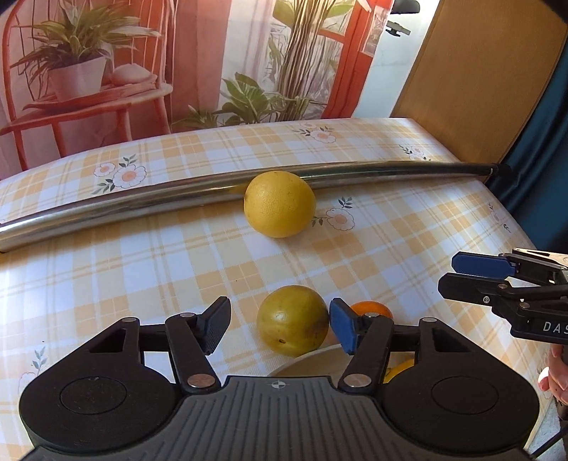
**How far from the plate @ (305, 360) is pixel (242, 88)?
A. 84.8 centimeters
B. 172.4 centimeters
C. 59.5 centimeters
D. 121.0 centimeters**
C

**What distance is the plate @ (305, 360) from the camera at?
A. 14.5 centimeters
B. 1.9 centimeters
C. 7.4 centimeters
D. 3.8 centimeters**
A

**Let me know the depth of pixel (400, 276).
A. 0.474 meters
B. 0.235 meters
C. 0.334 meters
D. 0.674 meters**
B

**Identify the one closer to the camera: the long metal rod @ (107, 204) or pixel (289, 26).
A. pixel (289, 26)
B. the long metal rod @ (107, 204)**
B

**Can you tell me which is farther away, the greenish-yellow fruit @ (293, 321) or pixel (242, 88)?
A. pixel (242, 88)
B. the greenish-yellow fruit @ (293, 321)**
A

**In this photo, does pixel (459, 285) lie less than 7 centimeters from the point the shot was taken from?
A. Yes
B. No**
B

